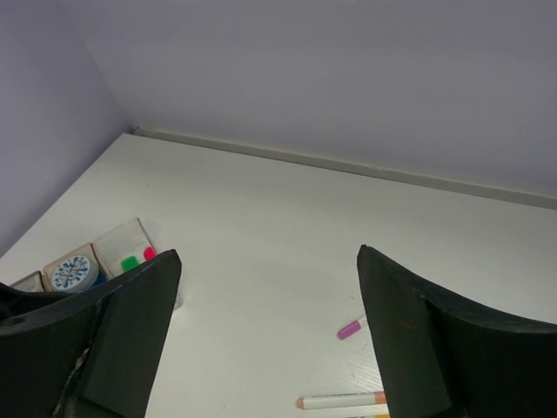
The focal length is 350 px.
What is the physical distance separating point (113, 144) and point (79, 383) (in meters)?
0.85

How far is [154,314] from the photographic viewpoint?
0.12 meters

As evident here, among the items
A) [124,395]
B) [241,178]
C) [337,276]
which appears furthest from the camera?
[241,178]

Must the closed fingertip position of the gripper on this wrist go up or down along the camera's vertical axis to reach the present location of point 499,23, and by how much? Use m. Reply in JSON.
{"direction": "up", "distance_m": 0.254}

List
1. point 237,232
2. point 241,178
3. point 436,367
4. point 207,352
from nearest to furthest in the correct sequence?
point 436,367 → point 207,352 → point 237,232 → point 241,178

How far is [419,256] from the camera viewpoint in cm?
52.6

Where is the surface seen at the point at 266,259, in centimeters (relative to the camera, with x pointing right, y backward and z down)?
(-2.2, -56.3, 7.7)

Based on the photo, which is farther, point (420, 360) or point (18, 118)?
point (18, 118)

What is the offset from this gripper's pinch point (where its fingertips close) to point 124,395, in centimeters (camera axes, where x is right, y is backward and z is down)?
(-3.9, 5.1, 3.4)

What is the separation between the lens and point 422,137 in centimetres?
59.4

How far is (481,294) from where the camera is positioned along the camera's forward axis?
47.6 centimetres

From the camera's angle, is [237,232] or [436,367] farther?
[237,232]

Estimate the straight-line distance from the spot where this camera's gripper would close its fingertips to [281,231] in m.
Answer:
0.44

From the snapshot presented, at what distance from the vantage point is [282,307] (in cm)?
50.6

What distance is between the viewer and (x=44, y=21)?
64.6 centimetres

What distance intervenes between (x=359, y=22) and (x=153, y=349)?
1.665 ft

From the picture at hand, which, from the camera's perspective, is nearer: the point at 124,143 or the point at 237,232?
the point at 237,232

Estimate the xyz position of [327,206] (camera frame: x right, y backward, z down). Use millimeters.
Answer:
(84, -612, -9)

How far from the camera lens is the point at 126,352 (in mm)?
99

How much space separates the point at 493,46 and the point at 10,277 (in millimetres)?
851

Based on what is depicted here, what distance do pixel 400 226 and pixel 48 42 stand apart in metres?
0.74

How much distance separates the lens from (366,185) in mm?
630

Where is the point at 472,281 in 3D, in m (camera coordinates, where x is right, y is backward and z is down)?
(0.276, -0.490, 0.101)

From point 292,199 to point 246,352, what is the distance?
278 millimetres

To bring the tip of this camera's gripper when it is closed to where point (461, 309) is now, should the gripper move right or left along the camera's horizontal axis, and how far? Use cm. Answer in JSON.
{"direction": "right", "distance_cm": 4.7}

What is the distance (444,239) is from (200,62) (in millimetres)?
529

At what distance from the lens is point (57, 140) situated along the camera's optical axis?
0.72 metres
